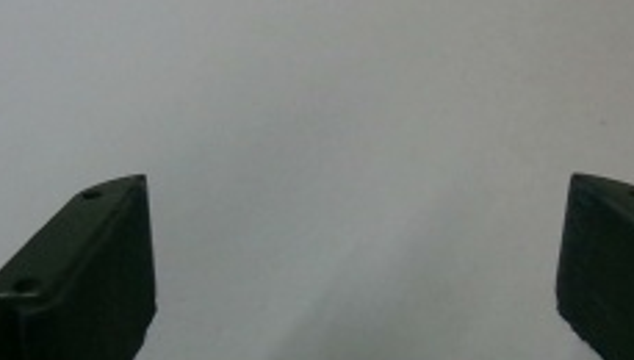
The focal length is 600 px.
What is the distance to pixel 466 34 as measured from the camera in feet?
0.633

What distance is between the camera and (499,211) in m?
0.159

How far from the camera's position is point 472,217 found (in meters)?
0.159

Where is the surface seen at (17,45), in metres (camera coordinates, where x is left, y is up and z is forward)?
(0.106, 0.048, 0.210)

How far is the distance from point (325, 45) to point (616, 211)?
5.05 inches

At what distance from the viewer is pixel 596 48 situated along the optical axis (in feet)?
0.606

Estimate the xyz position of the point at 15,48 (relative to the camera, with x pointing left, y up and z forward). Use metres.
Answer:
(0.107, 0.047, 0.209)

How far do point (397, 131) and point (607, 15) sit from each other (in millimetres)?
81

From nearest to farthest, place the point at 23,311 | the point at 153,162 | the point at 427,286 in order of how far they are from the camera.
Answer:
the point at 23,311 < the point at 427,286 < the point at 153,162

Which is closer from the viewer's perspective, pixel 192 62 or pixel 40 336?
pixel 40 336

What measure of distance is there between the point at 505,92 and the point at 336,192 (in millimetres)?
60

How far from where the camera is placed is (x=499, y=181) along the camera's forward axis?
0.164m

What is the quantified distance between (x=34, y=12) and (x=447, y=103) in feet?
0.503

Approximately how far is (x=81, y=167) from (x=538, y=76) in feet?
0.460

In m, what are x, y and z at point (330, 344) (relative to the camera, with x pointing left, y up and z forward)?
(-0.003, -0.039, 0.144)

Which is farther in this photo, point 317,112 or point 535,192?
point 317,112

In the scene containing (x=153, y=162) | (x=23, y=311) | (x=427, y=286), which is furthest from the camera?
(x=153, y=162)

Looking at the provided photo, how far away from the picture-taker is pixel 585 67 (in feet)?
0.595

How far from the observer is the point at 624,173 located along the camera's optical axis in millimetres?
161

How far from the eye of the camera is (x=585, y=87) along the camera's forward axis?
0.178m

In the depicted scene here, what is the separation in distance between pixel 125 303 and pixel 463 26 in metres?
0.149

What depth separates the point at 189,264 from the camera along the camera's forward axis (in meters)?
0.159

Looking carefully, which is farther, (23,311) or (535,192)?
(535,192)
